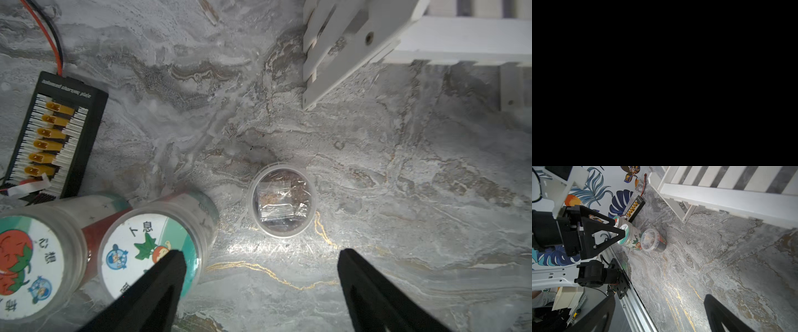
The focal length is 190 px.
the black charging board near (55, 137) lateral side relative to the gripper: Left
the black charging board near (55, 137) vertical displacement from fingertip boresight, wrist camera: Up by 1.0cm
